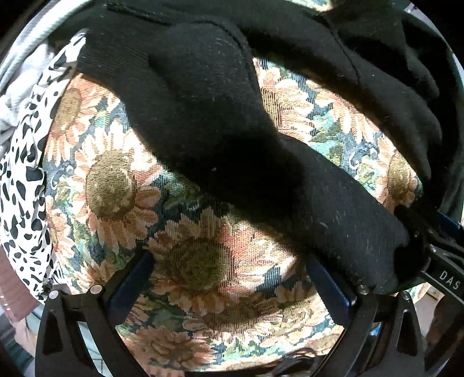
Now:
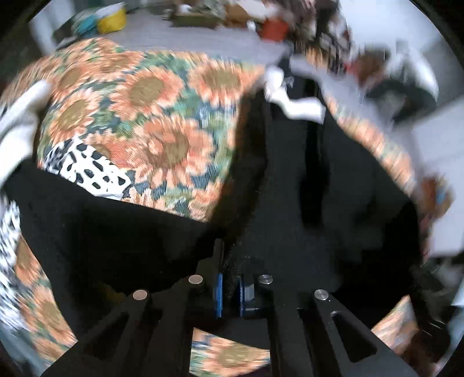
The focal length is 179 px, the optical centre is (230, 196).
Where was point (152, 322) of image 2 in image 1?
on the gripper
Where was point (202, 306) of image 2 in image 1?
on the gripper
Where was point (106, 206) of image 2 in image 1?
moved
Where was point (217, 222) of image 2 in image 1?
moved
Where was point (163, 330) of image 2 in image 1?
on the gripper
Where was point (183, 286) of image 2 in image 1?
on the gripper
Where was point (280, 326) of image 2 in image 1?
on the gripper
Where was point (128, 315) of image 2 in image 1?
on the gripper
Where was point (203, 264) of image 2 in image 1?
on the gripper
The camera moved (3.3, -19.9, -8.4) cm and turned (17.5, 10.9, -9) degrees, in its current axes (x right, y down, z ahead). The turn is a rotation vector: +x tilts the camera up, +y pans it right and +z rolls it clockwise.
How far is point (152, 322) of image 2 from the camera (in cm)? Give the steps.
In image 1: it moves with the camera, so can't triangulate
Estimated depth ≈ 5.0 cm
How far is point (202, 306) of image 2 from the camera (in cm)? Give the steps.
In image 1: it moves with the camera, so can't triangulate
Estimated depth ≈ 5.8 cm
